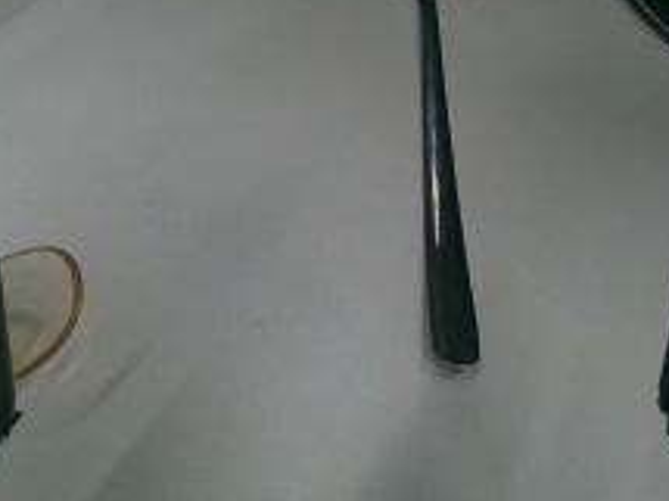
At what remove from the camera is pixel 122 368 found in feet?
0.429

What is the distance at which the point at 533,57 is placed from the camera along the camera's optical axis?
21.4 centimetres

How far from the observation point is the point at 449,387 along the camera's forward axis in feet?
0.470

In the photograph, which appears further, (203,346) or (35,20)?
(35,20)

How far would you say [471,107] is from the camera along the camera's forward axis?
0.639 feet

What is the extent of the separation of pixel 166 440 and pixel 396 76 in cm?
12.2

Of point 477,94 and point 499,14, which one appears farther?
point 499,14

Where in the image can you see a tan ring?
(42, 312)

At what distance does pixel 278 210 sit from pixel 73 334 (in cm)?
5.5

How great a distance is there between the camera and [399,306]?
0.499 ft

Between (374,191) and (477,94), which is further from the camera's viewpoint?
(477,94)

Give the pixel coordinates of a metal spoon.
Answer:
(440, 141)

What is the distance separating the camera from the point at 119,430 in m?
0.124

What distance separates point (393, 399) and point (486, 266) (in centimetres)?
4.3

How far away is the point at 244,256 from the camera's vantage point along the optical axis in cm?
15.1

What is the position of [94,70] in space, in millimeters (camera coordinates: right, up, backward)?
(-64, 48, -175)

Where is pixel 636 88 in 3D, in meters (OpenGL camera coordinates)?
(0.092, 0.050, -0.214)

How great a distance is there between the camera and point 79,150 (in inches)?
6.25

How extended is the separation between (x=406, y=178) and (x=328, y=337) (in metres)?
0.051
